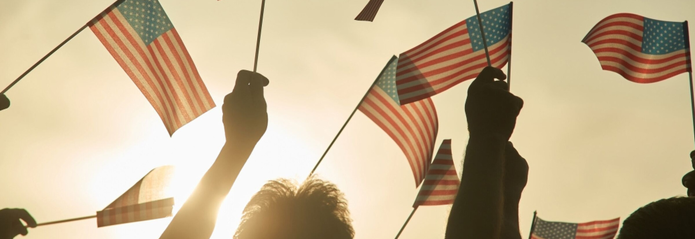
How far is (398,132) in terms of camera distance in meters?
8.04

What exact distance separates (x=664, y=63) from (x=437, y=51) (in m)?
3.42

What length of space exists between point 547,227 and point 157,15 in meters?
8.35

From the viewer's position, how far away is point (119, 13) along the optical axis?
586 cm

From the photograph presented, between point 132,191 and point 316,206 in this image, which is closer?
point 316,206

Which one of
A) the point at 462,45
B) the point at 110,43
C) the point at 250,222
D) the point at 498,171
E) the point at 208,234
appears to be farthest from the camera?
the point at 462,45

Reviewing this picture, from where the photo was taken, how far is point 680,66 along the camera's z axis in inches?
329

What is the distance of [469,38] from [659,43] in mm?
3067

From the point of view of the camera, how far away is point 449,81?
7.21 meters

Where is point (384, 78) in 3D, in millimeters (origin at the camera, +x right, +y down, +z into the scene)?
(481, -537, 8094)

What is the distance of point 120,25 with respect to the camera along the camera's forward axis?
5879 mm

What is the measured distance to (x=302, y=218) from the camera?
105 inches

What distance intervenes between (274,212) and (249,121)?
1.33 ft

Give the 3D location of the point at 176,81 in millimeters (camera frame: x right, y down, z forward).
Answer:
(-1649, -371, 6031)

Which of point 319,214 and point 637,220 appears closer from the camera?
point 637,220

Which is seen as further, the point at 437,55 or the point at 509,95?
the point at 437,55

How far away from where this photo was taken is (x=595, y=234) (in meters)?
11.3

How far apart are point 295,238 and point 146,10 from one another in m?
4.10

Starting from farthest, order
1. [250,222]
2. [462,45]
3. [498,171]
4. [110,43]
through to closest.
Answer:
[462,45] > [110,43] > [250,222] > [498,171]

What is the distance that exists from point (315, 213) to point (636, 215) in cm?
128

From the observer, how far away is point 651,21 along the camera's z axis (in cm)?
841

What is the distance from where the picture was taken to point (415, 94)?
7.18 meters

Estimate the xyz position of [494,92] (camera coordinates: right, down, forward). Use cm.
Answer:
(47, -9, 201)
